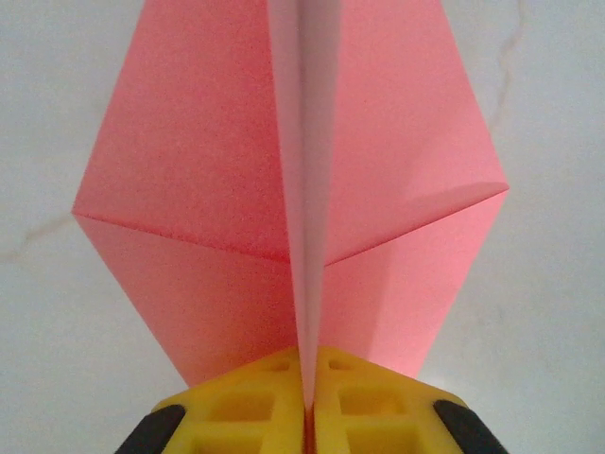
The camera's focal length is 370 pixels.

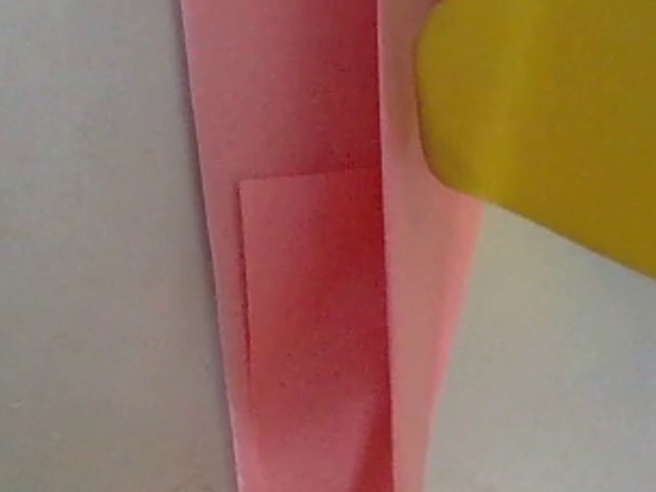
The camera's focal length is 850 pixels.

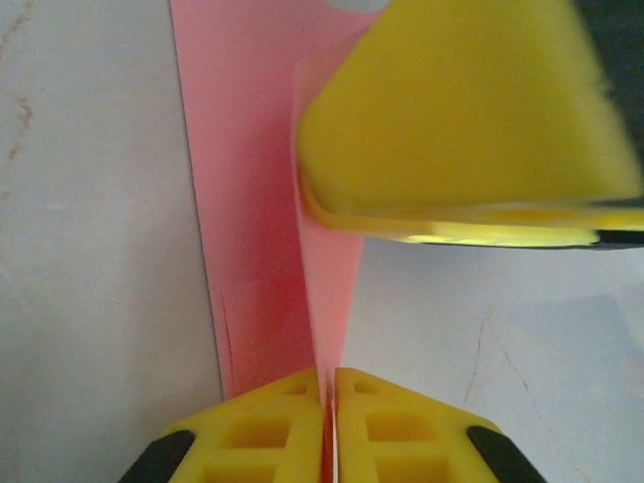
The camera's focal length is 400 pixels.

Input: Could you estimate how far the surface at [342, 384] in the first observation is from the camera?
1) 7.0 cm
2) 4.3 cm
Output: 1) 7.0 cm
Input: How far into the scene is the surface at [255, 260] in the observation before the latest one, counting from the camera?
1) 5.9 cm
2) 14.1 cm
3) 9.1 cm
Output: 3) 9.1 cm
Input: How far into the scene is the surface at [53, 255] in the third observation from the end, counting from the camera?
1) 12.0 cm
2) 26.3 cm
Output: 1) 12.0 cm
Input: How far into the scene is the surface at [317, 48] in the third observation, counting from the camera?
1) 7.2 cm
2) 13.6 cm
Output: 2) 13.6 cm
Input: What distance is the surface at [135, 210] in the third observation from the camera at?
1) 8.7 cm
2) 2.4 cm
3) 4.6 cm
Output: 1) 8.7 cm
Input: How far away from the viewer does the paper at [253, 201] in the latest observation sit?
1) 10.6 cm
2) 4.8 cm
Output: 1) 10.6 cm
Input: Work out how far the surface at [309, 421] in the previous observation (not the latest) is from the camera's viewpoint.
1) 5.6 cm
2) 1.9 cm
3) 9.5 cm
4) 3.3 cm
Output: 3) 9.5 cm
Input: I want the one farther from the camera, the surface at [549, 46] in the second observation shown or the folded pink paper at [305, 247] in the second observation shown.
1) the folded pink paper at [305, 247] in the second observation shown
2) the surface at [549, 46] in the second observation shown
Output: 1) the folded pink paper at [305, 247] in the second observation shown
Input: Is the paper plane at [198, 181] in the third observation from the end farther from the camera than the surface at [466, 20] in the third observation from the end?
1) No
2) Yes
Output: 1) No
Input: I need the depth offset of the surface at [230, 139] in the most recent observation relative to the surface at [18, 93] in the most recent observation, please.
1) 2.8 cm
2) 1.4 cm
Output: 1) 2.8 cm
